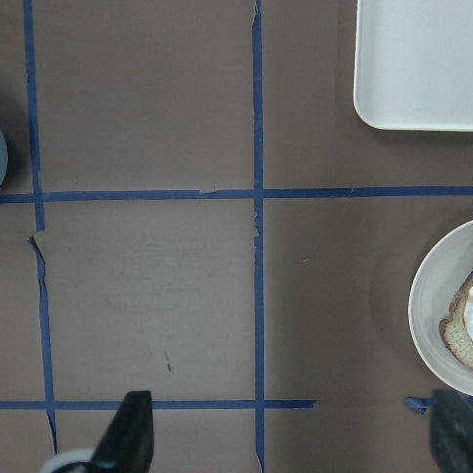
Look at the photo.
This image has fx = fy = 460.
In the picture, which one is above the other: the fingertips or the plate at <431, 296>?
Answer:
In the picture, the plate at <431, 296> is above the fingertips.
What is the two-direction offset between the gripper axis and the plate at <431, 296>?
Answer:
Move 179 mm right and 43 mm down.
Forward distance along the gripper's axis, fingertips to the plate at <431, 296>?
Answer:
I'd say 335 mm.
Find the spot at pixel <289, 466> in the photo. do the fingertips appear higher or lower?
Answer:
The fingertips are higher in the photo.
